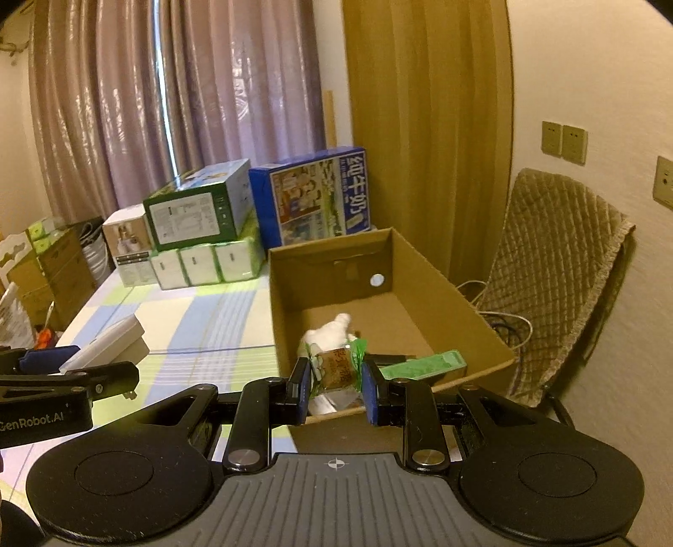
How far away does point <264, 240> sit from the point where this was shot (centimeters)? I'd say 71.2 cm.
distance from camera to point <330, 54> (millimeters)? 875 mm or so.
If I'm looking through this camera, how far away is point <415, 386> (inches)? Somewhere near 3.5 in.
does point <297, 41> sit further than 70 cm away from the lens yes
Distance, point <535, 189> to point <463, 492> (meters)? Approximately 0.856 m.
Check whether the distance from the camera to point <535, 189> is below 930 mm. yes
